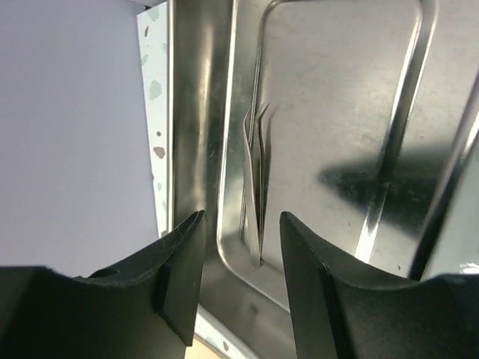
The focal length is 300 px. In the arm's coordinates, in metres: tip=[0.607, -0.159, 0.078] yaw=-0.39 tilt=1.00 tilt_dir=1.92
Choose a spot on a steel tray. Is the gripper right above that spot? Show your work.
Steel tray: at (352, 90)
Where the gripper would land: (305, 200)
Error right in the picture ≈ 0.027 m
Error up in the picture ≈ 0.065 m
Picture right, in the arm's axes = (cos(yaw), sin(yaw)) = (cos(-0.39), sin(-0.39)) = (0.925, -0.380)
Picture up, in the arm's axes = (-sin(yaw), cos(yaw)) = (0.380, 0.925)
Move = error right × picture right + error up × picture up = 0.027 × (0.925, -0.380) + 0.065 × (0.380, 0.925) = (0.050, 0.050) m
Goal = tip + move = (0.607, -0.159) + (0.050, 0.050) = (0.657, -0.109) m
Distance to move = √(0.050² + 0.050²) = 0.071 m
Lined up (within 0.02 m)? 0.071 ≥ 0.02, so no
